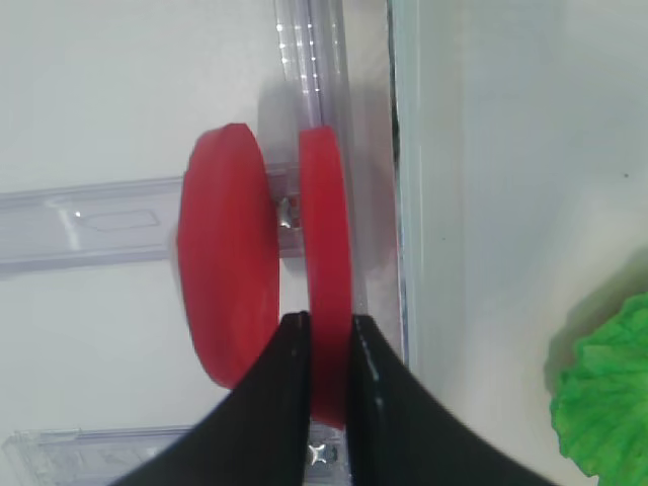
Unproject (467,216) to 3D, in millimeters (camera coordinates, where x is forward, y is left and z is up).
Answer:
(193, -55, 2)

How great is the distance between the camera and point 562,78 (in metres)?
0.170

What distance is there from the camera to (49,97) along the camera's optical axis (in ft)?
0.605

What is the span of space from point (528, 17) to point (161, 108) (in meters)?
0.130

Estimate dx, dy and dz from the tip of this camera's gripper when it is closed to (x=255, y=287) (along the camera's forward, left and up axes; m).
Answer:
(0.034, 0.023, 0.007)

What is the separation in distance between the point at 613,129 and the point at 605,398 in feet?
0.352

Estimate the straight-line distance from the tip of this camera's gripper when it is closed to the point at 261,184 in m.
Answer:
0.069

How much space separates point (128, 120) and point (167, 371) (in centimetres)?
11.7

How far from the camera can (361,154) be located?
0.186m

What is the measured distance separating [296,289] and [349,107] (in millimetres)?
81

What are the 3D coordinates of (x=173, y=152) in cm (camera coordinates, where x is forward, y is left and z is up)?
(19.0, 5.8, 2.6)

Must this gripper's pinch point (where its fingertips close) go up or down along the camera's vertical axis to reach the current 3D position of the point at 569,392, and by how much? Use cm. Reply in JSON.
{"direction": "down", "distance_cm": 4.0}

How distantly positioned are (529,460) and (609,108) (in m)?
0.171

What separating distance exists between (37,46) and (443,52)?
0.142 meters

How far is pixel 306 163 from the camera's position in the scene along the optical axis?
12.4 centimetres

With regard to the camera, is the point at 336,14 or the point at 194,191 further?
the point at 336,14

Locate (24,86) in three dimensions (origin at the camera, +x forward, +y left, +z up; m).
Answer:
(0.183, 0.110, 0.049)

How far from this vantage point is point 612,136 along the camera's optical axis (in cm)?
17.7

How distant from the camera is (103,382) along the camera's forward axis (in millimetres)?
238

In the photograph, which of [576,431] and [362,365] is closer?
[362,365]

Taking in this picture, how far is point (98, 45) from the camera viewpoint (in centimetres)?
17.6

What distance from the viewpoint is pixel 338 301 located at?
0.107 metres

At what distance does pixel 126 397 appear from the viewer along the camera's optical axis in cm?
24.1

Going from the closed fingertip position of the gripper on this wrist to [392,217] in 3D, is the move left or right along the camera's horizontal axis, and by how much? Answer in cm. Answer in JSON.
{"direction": "right", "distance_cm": 2.5}

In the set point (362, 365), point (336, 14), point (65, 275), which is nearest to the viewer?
point (362, 365)

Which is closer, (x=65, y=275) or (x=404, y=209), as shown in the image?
(x=404, y=209)

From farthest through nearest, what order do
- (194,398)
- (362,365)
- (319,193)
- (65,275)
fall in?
(194,398) > (65,275) > (319,193) > (362,365)
